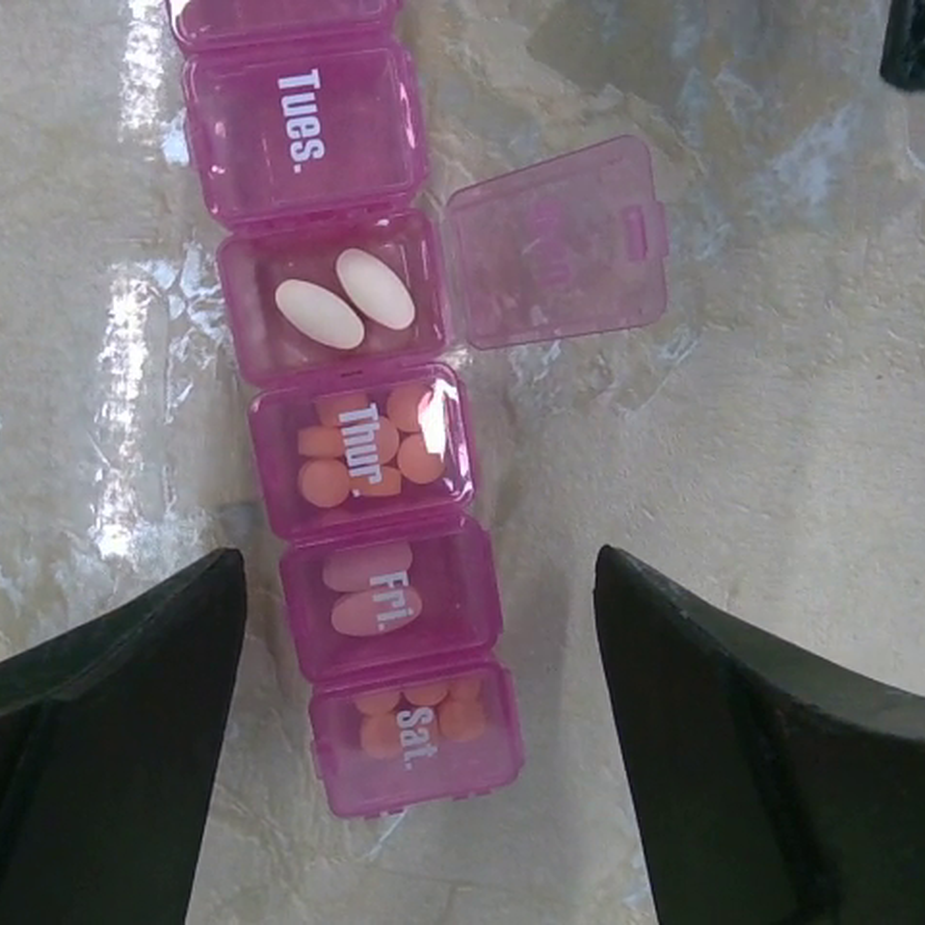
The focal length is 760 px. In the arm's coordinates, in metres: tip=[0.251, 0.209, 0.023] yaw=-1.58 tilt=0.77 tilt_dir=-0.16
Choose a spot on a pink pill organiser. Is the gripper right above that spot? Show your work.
Pink pill organiser: pixel (301, 87)
Where the gripper would land: (418, 565)
Offset right in the picture ≈ -0.022 m
Offset up in the picture ≈ 0.085 m
Picture right, in the arm's axes = (cos(yaw), sin(yaw)) = (cos(-1.58), sin(-1.58)) = (-0.009, -1.000)
Picture up, in the arm's axes = (-sin(yaw), cos(yaw)) = (1.000, -0.009)
Move = offset right · picture right + offset up · picture up = -0.022 · (-0.009, -1.000) + 0.085 · (1.000, -0.009) = (0.085, 0.021) m
New position = tip + move = (0.251, 0.209) + (0.085, 0.021) = (0.336, 0.230) m
Distance to move = √(0.085² + 0.021²) = 0.088 m
Lined up (within 0.02 m)? 0.088 ≥ 0.02, so no
